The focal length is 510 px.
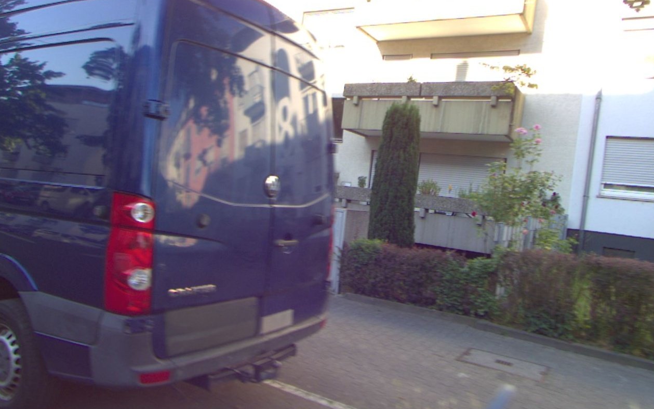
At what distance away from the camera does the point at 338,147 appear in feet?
13.0

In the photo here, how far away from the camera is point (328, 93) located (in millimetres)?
3800

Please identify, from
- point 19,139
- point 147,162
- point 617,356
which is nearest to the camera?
point 147,162

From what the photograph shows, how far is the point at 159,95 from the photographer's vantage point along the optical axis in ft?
8.15

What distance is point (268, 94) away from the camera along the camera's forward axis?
314cm

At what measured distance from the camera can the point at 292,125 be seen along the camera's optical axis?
3.33m

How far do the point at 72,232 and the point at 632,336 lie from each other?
5.62 metres

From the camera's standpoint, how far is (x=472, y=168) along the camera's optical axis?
14065 millimetres

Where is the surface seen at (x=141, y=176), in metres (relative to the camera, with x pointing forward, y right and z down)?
(2.43, -0.88, -0.13)

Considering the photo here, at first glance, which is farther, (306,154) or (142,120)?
(306,154)

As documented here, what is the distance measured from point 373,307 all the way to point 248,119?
462 cm

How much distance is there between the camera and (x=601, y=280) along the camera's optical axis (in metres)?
5.67

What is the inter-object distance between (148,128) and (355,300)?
17.3ft

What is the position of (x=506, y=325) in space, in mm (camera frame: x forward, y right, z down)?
(6505, 2282, 1474)

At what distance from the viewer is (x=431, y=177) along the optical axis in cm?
1466

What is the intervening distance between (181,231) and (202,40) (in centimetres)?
97

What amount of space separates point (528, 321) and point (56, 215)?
541 centimetres

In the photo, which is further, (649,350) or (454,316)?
(454,316)

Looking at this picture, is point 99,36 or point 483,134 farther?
point 483,134

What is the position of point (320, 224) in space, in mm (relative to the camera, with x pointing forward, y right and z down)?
(3615, -44, 138)

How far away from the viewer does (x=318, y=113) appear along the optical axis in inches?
143

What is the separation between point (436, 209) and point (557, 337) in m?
7.01

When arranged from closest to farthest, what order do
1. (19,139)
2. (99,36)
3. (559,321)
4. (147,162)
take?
(147,162) < (99,36) < (19,139) < (559,321)
